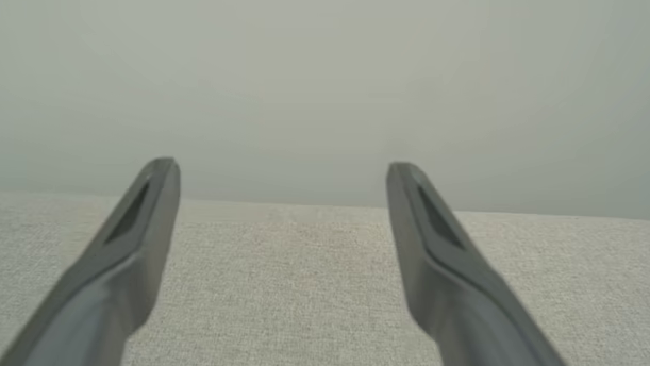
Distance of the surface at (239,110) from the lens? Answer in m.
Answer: Around 0.705 m.
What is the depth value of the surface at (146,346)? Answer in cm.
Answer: Around 33.3 cm.
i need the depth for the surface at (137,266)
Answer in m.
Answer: I'd estimate 0.084 m.
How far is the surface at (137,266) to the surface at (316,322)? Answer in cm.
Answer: Estimated: 28.9 cm.
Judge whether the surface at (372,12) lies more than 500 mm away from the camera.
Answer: yes
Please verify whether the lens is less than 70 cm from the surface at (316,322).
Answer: yes
